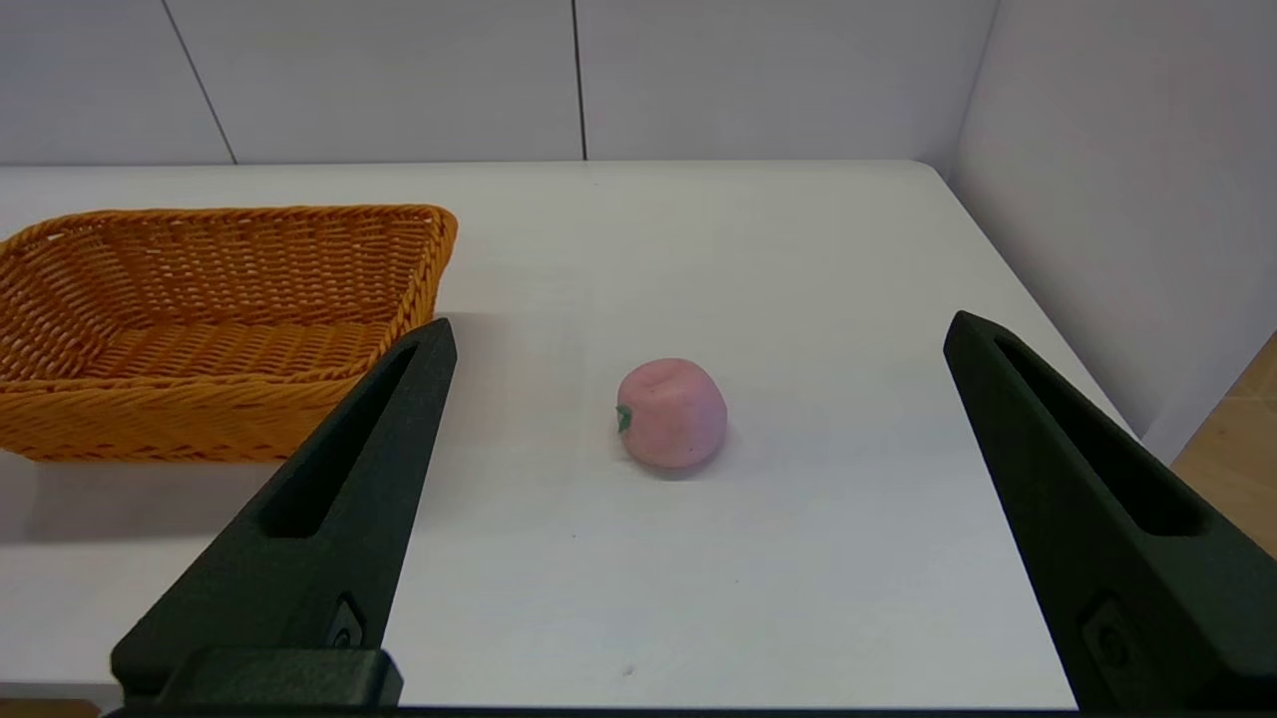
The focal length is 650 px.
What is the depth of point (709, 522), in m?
0.327
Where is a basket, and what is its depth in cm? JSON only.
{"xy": [202, 322], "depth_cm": 46.3}
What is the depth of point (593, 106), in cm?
64.8
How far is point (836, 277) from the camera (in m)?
0.497
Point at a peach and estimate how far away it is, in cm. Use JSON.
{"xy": [671, 407], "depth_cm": 32.6}
